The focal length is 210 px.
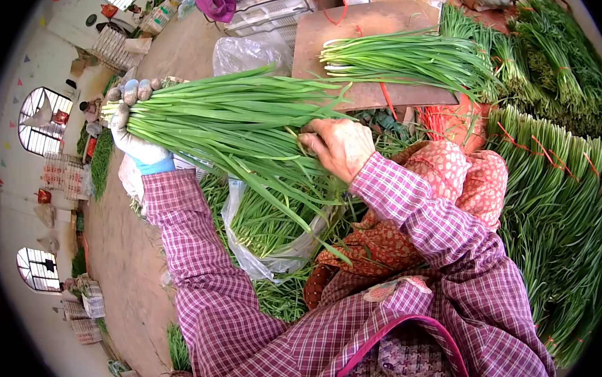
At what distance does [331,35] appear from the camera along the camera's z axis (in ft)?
1.60

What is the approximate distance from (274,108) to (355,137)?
0.12 metres

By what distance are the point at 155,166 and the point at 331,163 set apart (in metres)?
0.25

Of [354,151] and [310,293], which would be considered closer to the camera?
[354,151]

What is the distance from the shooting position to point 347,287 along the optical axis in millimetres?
402

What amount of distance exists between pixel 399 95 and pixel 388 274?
1.240ft

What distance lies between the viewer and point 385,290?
0.27 meters

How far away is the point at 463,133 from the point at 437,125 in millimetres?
132

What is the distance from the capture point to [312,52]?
0.50m

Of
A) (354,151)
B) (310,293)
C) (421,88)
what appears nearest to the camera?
(354,151)

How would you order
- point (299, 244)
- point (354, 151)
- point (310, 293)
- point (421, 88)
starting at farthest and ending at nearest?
point (299, 244) > point (310, 293) > point (421, 88) > point (354, 151)

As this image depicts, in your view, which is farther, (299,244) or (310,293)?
(299,244)

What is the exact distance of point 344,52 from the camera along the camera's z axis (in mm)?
407

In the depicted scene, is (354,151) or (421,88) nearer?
(354,151)

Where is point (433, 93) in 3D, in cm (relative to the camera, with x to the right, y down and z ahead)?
(29.5, -20.9, 36.9)

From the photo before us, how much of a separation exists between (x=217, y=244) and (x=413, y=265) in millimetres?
372

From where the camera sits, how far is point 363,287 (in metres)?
0.38

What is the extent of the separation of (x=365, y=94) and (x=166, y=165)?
0.42 metres

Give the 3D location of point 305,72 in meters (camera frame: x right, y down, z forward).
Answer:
(0.010, -0.304, 0.495)

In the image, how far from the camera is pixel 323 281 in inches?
19.57

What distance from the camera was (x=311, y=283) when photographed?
502 millimetres

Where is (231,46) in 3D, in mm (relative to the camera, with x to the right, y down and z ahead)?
(-320, -618, 743)

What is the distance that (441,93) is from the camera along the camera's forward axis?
364mm
